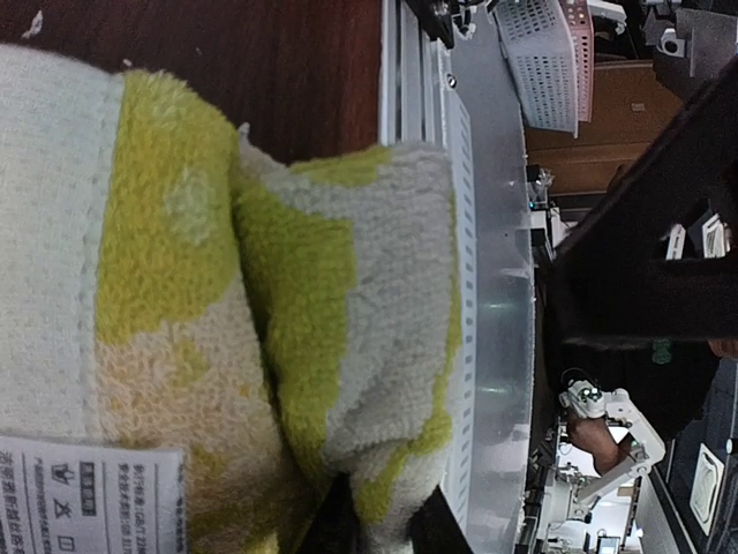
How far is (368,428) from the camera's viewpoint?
6.9 centimetres

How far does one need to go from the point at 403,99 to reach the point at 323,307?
0.453 feet

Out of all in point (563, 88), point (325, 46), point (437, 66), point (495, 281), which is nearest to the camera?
point (325, 46)

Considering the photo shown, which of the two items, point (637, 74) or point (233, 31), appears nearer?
point (233, 31)

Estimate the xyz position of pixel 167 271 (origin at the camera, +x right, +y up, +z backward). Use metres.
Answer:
(-0.027, 0.002, -0.045)

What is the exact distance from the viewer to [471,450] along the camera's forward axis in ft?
0.79

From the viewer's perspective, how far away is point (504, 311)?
34.6 cm

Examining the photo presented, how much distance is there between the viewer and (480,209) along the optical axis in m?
0.27

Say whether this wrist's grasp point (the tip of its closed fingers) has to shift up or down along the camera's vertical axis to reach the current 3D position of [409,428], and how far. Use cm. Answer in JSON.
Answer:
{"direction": "up", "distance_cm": 2.7}

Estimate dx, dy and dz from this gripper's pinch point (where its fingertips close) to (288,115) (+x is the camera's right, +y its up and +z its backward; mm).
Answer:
(-26, 100, -4)

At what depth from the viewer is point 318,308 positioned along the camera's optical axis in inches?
2.52

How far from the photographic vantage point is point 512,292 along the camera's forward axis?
39.6 centimetres

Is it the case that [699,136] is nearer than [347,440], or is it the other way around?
[699,136]

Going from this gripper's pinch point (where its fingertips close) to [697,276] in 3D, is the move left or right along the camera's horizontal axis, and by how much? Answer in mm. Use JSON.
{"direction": "right", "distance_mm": 49}

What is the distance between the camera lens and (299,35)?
0.10 m

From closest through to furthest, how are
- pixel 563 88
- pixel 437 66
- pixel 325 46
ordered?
pixel 325 46 < pixel 437 66 < pixel 563 88

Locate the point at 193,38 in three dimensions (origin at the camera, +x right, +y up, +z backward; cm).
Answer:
(-4.1, 5.5, -6.7)

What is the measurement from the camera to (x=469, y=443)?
0.24 metres

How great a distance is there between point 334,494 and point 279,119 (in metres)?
0.09

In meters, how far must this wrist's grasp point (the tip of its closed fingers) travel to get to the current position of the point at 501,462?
0.31

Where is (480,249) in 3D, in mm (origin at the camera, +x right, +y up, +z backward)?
(72, 28, -270)

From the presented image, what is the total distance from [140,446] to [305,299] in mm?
35

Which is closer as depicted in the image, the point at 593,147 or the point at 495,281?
the point at 495,281

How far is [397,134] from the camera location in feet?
0.52

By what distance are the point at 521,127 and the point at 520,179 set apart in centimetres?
16.5

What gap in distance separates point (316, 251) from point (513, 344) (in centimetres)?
37.4

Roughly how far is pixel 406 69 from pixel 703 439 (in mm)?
4538
